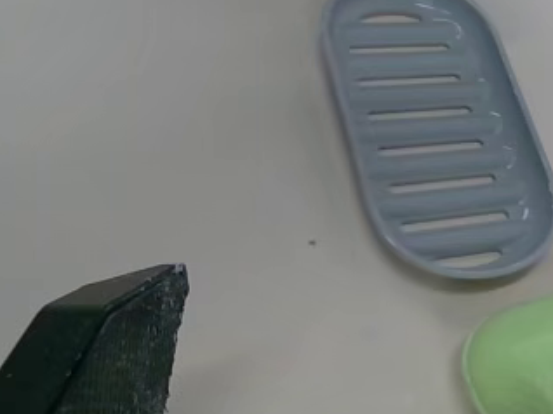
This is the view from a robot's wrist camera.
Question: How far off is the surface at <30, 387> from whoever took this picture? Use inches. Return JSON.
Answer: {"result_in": 2.6}

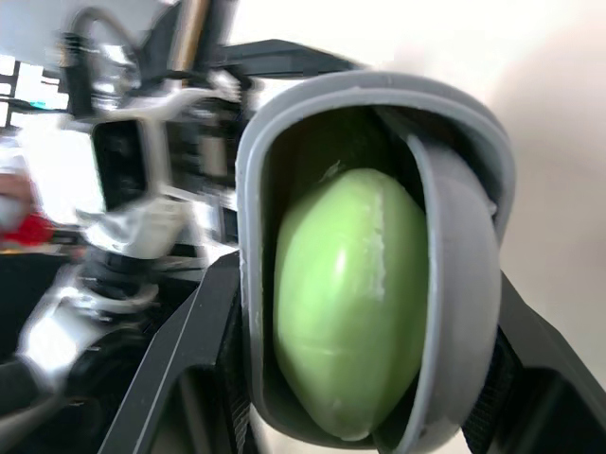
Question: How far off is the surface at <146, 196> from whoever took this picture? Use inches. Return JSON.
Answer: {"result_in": 7.1}

